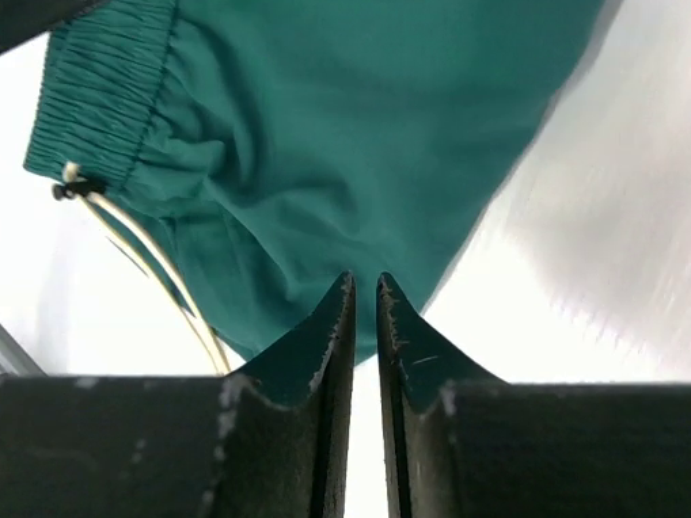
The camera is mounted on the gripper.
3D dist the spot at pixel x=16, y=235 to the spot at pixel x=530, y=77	0.492 m
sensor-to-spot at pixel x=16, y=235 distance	0.509 m
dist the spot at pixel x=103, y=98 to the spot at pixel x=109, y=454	0.272 m
